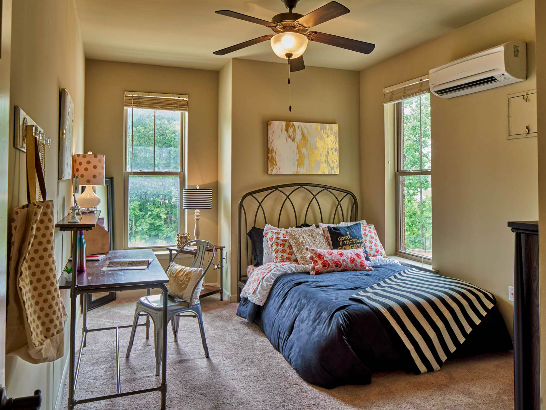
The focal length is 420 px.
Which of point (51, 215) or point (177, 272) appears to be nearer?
point (51, 215)

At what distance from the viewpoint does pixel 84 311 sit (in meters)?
3.28

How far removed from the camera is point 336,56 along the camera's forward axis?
4.45 metres

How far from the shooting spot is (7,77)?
2.83 feet

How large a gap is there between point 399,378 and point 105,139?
12.5 feet

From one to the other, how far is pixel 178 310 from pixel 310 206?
2.36 m

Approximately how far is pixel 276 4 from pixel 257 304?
2468mm

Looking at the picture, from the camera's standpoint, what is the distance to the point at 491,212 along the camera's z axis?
337 centimetres

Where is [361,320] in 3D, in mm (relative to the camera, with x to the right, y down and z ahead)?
(591, 771, 2773)

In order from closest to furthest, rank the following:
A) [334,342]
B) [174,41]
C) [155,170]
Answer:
[334,342], [174,41], [155,170]

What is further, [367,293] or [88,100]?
[88,100]

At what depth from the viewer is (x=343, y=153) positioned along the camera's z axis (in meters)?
5.02

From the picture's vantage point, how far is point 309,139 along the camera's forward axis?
4776 millimetres

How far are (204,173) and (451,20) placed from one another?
302cm

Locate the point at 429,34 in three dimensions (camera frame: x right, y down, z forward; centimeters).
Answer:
(144, -156, 379)

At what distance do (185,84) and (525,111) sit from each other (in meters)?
3.52

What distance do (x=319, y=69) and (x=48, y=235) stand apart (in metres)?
4.08

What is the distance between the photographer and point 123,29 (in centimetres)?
369

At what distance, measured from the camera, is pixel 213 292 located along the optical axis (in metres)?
4.56

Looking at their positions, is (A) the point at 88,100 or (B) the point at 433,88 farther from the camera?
(A) the point at 88,100

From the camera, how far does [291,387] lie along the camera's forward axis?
8.76 ft

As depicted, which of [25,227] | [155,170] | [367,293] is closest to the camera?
[25,227]

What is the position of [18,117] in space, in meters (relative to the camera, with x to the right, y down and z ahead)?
(-0.88, -0.30, 1.46)
